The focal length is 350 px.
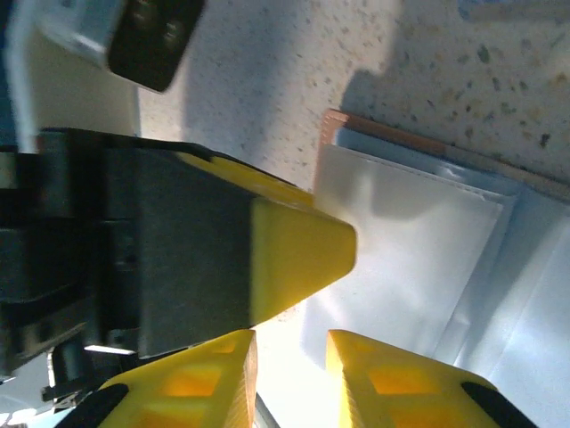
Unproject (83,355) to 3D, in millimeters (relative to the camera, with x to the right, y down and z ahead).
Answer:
(-207, 140, 352)

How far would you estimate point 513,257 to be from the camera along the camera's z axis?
90 millimetres

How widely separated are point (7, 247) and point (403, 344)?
0.12 m

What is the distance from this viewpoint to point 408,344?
125 mm

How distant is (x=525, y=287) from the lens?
8.9 cm

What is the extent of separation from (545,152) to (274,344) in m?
0.20

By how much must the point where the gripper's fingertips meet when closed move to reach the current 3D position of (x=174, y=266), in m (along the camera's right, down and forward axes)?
(-0.032, -0.021, 0.001)

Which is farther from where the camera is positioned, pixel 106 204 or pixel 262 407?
pixel 262 407

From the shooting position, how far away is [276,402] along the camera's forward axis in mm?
256

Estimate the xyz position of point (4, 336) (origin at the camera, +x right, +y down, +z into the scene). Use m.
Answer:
(-0.071, 0.030, 0.087)

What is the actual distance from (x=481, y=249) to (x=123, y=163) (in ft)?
0.34

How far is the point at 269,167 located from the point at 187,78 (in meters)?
0.14

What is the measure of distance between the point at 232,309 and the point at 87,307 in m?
0.05

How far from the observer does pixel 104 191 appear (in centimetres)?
10.0

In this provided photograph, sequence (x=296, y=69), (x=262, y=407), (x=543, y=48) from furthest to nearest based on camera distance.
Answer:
(x=262, y=407)
(x=296, y=69)
(x=543, y=48)

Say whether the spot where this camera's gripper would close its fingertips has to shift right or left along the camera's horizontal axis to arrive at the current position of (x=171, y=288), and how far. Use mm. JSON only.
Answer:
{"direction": "left", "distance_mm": 33}

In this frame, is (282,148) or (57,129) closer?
(57,129)

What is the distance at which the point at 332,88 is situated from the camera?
150 mm

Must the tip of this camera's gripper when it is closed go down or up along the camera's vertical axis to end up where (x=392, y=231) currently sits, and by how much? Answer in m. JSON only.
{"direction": "up", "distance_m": 0.030}

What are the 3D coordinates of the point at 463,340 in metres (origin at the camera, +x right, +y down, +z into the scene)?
(0.055, 0.038, 0.106)

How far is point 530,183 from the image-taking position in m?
0.09

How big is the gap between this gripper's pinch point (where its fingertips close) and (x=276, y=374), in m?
0.17

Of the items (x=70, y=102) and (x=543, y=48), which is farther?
(x=70, y=102)

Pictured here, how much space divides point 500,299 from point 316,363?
0.13 metres

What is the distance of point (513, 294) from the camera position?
0.09m

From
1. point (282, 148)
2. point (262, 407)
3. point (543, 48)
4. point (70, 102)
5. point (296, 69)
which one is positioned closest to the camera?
point (543, 48)

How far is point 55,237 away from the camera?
0.09m
